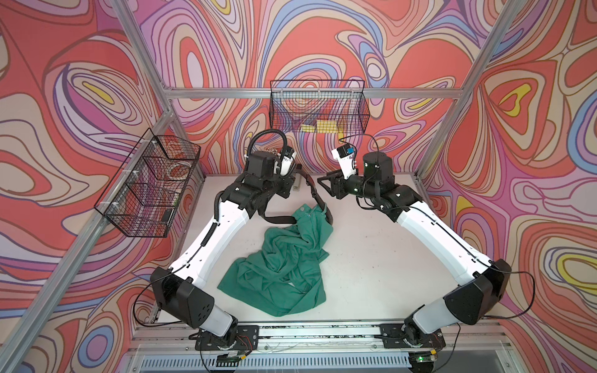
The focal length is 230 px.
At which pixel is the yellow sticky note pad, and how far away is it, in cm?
(325, 128), 85.3 cm
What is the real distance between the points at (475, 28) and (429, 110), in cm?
29.8
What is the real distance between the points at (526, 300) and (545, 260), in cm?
14.6
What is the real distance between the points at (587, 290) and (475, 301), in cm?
36.6
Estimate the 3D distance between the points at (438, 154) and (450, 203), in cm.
26.2
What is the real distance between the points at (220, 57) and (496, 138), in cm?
101.5
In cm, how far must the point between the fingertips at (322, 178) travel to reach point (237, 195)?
30.6
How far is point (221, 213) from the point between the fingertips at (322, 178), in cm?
35.2
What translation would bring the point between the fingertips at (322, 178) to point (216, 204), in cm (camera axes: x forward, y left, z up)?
-23.5, 25.3, -7.6
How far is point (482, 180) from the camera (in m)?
0.834
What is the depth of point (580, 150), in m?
0.546
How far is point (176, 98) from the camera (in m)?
0.938
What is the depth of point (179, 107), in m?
0.968
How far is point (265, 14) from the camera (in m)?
0.748
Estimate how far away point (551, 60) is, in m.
0.608
